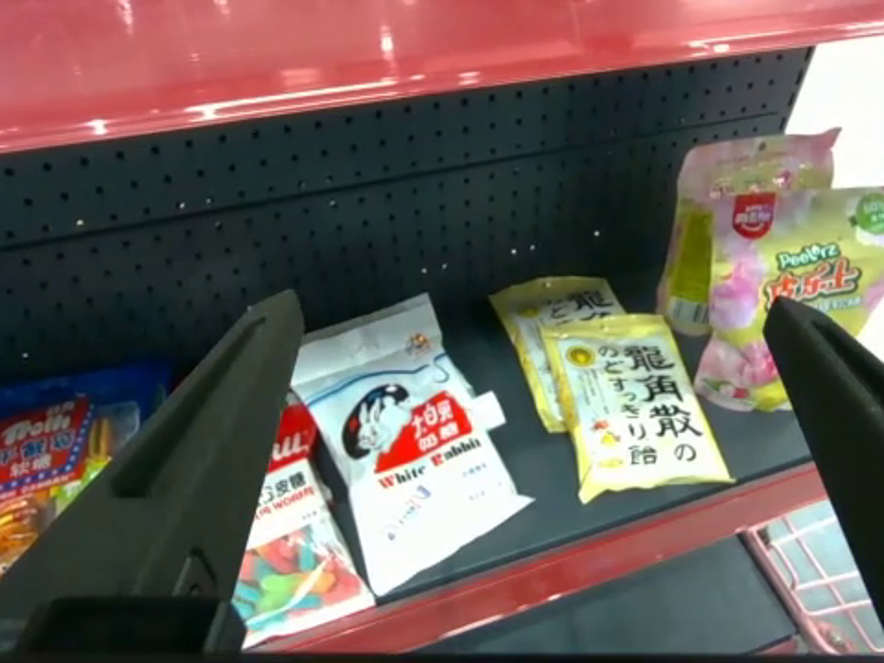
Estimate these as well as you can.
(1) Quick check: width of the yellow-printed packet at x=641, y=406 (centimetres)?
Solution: 12.6 cm
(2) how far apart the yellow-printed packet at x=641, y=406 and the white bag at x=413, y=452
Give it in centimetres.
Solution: 20.7 cm
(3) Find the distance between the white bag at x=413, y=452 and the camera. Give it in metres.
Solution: 0.492 m
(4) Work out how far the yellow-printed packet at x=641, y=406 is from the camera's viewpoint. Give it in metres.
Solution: 0.544 m
